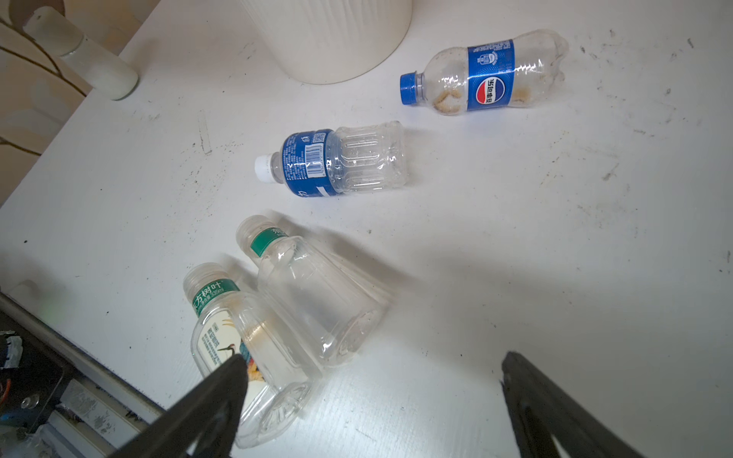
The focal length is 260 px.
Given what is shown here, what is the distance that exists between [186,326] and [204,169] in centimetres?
19.1

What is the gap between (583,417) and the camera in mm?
63

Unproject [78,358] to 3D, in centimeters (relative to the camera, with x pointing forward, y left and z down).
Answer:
(29.3, 34.0, 14.5)

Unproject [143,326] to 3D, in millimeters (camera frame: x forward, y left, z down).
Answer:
(290, 263, 110)

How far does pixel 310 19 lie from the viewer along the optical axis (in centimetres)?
27.4

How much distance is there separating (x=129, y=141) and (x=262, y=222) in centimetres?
32.9

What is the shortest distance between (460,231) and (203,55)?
50.7cm

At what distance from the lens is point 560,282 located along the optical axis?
0.727ft

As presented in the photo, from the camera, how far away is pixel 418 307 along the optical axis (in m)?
0.237

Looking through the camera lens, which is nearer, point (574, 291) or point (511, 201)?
point (574, 291)

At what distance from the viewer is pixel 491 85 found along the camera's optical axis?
0.250 metres

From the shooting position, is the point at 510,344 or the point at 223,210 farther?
the point at 223,210

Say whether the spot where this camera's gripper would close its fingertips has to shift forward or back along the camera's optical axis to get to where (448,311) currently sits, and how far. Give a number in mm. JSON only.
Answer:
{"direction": "forward", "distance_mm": 137}

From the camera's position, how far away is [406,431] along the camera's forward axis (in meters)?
0.208

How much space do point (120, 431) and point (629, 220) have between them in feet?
1.693

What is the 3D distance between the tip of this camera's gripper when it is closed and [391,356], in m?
0.149

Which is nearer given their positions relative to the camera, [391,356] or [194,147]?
[391,356]

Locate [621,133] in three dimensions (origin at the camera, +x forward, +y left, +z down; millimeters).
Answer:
(253, -242, -83)

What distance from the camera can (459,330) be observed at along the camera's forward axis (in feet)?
0.737

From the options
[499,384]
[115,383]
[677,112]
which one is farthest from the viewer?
[115,383]

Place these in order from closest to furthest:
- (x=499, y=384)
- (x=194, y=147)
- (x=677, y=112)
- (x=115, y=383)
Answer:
(x=499, y=384) < (x=677, y=112) < (x=115, y=383) < (x=194, y=147)

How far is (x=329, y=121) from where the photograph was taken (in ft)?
1.094

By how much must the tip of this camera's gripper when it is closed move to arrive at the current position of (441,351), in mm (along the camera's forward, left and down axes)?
(128, -58, 54)

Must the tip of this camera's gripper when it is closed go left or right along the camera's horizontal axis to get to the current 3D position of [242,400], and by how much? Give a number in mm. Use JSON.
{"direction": "left", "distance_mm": 48}

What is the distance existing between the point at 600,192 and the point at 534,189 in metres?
0.055

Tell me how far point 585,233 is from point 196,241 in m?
0.416

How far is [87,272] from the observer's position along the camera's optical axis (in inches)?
13.09
